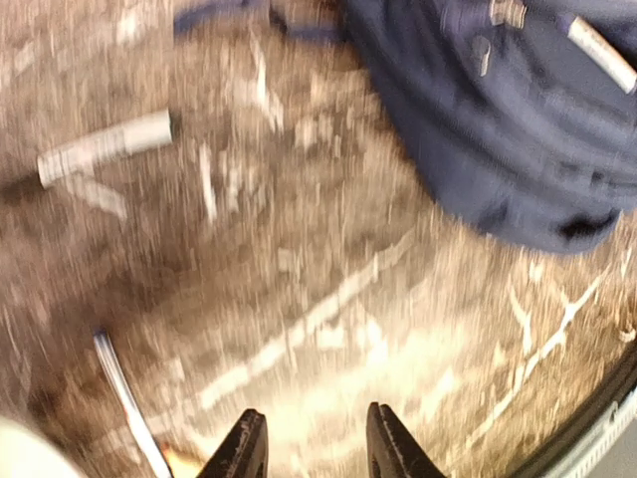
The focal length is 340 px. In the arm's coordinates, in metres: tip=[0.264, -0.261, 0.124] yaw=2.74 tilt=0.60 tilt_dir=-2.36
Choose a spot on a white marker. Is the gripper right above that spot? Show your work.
White marker: at (105, 146)
Where the gripper would land: (271, 353)
Error right in the image ≈ -0.109 m
Error up in the image ≈ 0.125 m
Image right, in the arm's axes = (cos(yaw), sin(yaw)) = (cos(2.74), sin(2.74)) = (-0.920, 0.391)
Image up, in the arm's axes = (-sin(yaw), cos(yaw)) = (-0.391, -0.920)
Move = error right * image right + error up * image up = -0.109 * (-0.920, 0.391) + 0.125 * (-0.391, -0.920) = (0.051, -0.158) m
New position = tip + move = (0.264, -0.261) + (0.051, -0.158) = (0.315, -0.419) m
Length of the move = sqrt(0.051^2 + (-0.158)^2) = 0.166 m
Lined up (within 0.02 m)? 0.166 >= 0.02, so no
